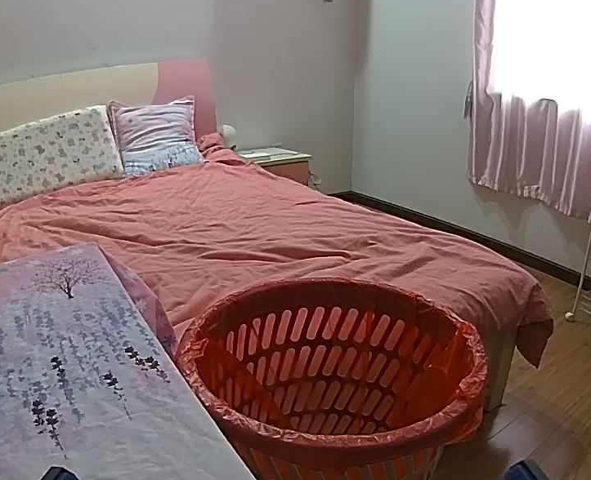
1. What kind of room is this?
It is a bedroom with a wooden floor.
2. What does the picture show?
A bedroom with a bed under a coral cover, a red slatted basket in front of it, and a surface with a floral cloth at the left.
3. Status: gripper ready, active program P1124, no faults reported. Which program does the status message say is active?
The active program is P1124.
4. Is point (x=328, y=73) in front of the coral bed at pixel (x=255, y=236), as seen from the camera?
nope
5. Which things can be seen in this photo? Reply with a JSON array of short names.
["bed", "headboard", "patterned pillow", "striped cushion", "nightstand", "red basket", "floral-covered surface", "curtain", "window"]
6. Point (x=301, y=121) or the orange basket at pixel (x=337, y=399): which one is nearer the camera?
the orange basket at pixel (x=337, y=399)
